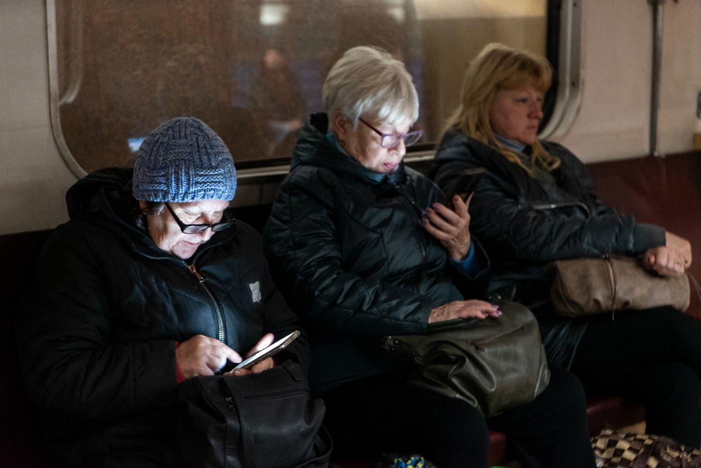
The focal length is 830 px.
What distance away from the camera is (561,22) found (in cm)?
461

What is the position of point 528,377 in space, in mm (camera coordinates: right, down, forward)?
(588, 476, 2758)

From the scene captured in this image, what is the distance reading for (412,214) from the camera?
3.06 metres

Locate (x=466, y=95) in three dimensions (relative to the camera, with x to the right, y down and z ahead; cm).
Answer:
(52, -63, 378)

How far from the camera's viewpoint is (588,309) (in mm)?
3225

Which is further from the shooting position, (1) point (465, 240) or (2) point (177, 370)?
(1) point (465, 240)

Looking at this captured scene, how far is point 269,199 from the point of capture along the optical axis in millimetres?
3439

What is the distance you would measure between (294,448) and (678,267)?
198 centimetres

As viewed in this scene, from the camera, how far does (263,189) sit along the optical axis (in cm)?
342

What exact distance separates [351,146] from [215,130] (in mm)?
699

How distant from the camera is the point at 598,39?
183 inches

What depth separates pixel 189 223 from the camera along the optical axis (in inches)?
90.5

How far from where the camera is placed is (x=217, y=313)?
93.4 inches

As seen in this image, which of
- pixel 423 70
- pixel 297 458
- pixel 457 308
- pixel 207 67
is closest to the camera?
pixel 297 458

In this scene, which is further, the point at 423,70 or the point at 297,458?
the point at 423,70

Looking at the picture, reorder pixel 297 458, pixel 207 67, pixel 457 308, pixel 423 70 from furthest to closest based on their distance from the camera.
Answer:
pixel 423 70
pixel 207 67
pixel 457 308
pixel 297 458

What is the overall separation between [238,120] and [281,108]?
229 mm

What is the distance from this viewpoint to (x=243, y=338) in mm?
2457

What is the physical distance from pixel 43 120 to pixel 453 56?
2.20m

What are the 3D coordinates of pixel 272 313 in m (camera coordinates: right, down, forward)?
(-0.24, 0.25, 2.63)

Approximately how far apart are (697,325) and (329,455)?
182 cm

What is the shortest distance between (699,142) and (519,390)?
309 cm

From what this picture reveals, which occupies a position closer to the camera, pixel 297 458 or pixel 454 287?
pixel 297 458
